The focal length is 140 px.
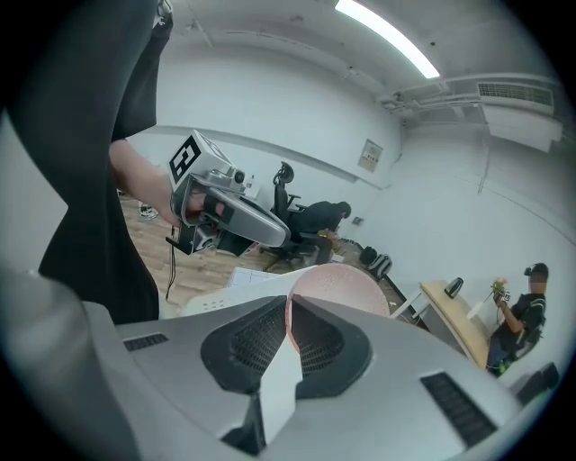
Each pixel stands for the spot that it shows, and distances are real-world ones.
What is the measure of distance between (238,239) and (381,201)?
328.7cm

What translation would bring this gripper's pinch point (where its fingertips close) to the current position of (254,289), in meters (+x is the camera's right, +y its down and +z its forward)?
(-0.067, 0.072, 0.165)

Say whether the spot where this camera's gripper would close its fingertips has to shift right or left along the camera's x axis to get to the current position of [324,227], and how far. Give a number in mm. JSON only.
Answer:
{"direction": "right", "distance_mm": 422}

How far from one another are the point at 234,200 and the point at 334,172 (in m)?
2.692

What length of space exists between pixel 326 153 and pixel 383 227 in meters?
1.868

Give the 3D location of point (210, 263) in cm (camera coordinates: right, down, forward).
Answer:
(-92.6, 38.4, 144.3)

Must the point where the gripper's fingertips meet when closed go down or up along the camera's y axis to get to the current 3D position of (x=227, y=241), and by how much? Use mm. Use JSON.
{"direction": "up", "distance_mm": 36}

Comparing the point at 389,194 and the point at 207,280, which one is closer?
the point at 207,280

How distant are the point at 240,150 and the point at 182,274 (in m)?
2.063

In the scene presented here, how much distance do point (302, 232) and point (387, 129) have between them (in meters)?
2.788

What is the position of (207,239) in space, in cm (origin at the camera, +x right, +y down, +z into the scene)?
(-11.8, 1.4, 17.9)

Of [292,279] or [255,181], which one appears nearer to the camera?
[292,279]

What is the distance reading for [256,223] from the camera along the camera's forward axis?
13.9cm

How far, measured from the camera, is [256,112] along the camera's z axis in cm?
175.6

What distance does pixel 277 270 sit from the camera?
1721 millimetres

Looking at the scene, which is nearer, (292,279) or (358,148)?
(292,279)

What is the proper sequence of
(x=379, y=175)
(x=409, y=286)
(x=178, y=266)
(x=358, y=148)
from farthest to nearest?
(x=379, y=175), (x=358, y=148), (x=409, y=286), (x=178, y=266)

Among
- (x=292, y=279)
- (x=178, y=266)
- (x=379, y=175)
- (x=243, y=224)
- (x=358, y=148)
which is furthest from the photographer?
(x=379, y=175)

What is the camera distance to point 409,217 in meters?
1.995

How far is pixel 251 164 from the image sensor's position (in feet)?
7.268

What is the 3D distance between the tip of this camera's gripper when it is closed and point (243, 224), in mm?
80

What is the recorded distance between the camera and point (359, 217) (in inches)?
115.59

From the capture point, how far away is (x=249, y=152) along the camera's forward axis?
2116 mm

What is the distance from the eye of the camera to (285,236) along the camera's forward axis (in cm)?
14.6

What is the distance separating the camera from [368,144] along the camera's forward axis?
2.154 metres

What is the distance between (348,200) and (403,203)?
1102 millimetres

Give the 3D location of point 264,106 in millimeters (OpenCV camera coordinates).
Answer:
(-404, -1995, 1725)
